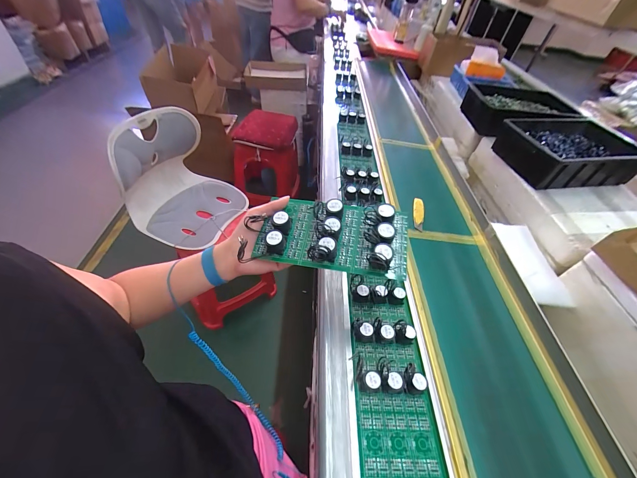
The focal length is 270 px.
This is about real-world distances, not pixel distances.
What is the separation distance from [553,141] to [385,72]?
2.975 feet

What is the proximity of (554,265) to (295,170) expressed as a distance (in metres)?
1.294

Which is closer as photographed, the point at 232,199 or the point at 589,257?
the point at 589,257

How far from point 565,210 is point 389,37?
1.312m

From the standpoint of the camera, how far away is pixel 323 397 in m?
0.359

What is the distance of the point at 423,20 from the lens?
1.225m

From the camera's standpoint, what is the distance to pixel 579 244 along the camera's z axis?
527 millimetres

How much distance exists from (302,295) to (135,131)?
92.7cm

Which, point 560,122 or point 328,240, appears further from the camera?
point 560,122

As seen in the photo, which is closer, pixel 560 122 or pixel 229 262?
pixel 229 262

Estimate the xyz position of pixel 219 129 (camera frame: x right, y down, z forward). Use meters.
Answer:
(-0.541, -0.596, 1.454)

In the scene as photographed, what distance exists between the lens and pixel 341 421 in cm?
33.6

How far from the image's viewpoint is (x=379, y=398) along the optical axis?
0.369 metres

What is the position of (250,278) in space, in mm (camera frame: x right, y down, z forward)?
(-281, 164, 1096)

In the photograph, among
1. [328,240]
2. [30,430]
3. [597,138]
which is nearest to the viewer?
[30,430]

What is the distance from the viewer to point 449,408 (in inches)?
14.25

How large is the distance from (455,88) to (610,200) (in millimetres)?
653

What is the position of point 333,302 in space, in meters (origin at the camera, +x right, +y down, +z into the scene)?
(0.026, 0.105, 0.445)

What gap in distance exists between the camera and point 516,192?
0.666 meters

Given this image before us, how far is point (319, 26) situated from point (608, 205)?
239.5 cm

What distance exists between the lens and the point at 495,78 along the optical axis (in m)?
0.972

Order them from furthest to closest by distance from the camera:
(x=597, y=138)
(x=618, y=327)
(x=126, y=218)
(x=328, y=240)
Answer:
1. (x=126, y=218)
2. (x=597, y=138)
3. (x=618, y=327)
4. (x=328, y=240)

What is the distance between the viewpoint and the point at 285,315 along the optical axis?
1.303 metres
